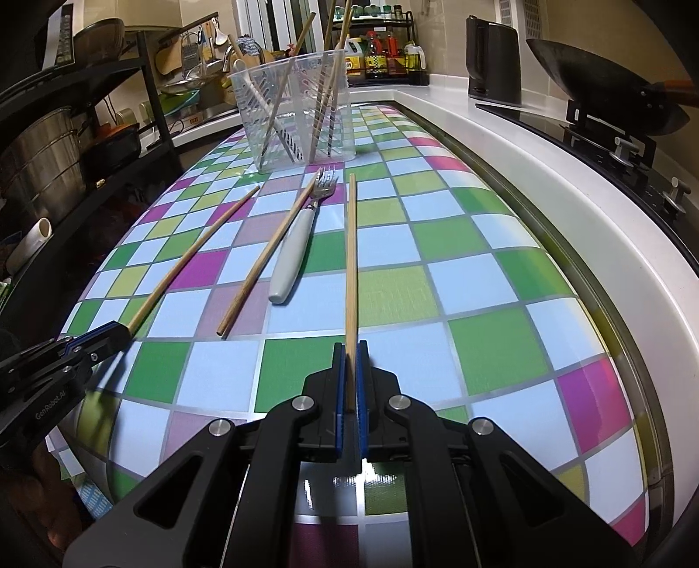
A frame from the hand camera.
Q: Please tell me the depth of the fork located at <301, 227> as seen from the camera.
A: 0.203 m
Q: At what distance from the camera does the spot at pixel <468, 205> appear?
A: 0.213 m
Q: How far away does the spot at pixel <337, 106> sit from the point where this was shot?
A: 0.283 m
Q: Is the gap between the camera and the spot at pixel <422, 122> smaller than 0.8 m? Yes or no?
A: Yes
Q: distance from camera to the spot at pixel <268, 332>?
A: 0.148 m
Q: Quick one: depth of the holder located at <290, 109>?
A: 0.284 m
